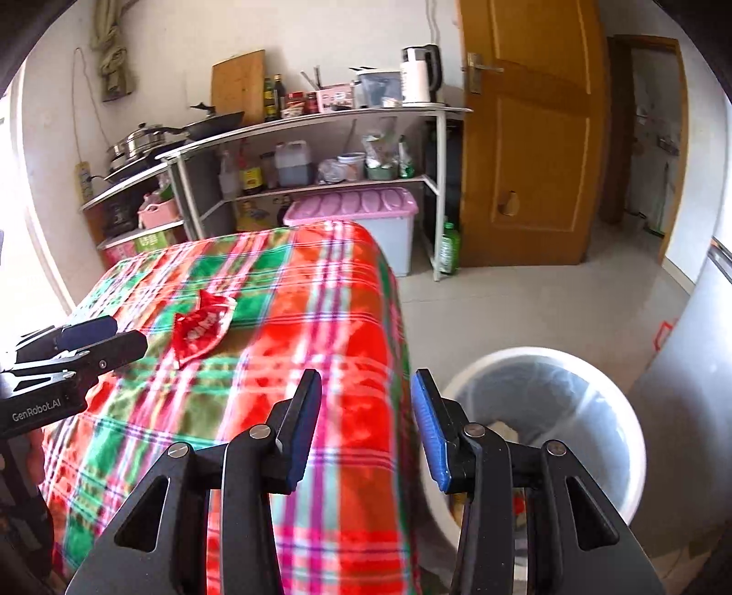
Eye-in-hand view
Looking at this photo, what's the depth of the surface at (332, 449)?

The distance between the lens and the surface at (332, 449) is 167 millimeters.

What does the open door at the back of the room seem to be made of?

The door seems to be made of wood.

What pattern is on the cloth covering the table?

The cloth has a plaid pattern of crossing stripes.

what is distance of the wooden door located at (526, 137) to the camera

Seen from the camera, the wooden door located at (526, 137) lies at a depth of 859 millimeters.

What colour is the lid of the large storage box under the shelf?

The lid of the storage box is pink.

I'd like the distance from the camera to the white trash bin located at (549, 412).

The depth at the white trash bin located at (549, 412) is 284 millimeters.

